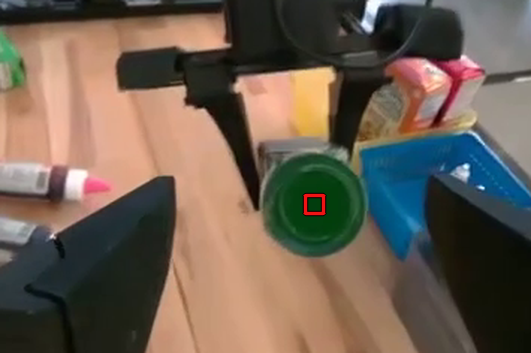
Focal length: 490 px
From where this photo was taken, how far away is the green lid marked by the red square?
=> 0.203 m
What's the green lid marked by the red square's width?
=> 0.045 m
